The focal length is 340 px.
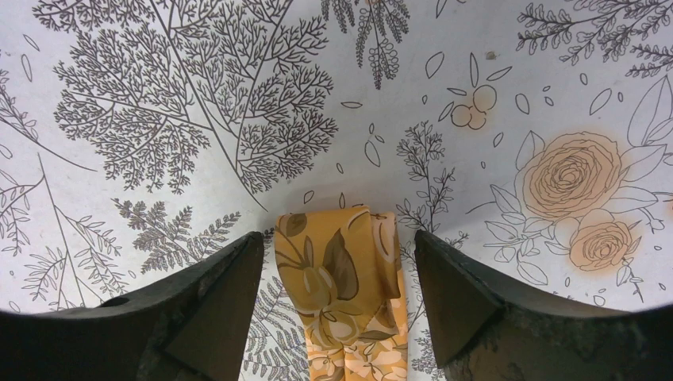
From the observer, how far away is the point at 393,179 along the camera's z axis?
13.9 centimetres

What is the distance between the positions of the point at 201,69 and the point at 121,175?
5.8 cm

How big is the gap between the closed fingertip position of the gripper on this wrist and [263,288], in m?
0.049

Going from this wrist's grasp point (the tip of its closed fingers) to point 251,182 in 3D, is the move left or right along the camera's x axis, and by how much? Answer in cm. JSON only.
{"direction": "left", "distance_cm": 3.6}

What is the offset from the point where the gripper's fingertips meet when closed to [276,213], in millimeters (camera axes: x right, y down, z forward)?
(-26, -10, -2)

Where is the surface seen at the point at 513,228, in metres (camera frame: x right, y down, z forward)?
(0.076, 0.015, 0.149)

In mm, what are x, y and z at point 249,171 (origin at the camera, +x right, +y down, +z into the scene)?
(-36, -9, 139)

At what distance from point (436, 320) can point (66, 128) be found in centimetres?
15.5

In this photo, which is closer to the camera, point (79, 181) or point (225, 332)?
point (225, 332)

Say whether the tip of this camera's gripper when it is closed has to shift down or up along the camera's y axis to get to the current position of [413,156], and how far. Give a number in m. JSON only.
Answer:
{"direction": "up", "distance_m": 0.033}

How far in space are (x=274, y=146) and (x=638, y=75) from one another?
0.436ft

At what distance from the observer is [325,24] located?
11.4cm

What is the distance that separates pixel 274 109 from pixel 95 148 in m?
0.075

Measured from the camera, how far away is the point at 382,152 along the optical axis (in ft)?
0.440

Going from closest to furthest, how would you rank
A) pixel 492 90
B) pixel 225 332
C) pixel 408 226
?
pixel 225 332 < pixel 492 90 < pixel 408 226

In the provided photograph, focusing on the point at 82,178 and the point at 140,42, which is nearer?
the point at 140,42

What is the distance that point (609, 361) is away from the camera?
4.5 centimetres

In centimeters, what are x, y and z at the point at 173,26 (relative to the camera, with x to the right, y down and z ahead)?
(-5.6, -5.7, 11.5)

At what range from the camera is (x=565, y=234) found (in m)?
0.150

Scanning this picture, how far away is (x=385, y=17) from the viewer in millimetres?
113

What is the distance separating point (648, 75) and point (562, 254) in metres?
0.078

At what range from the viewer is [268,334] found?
182 millimetres

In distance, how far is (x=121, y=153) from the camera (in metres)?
0.136

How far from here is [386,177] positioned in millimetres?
139

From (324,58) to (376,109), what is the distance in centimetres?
2.6

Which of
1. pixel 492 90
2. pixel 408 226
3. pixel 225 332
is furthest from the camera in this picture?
pixel 408 226

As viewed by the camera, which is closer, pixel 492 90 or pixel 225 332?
pixel 225 332
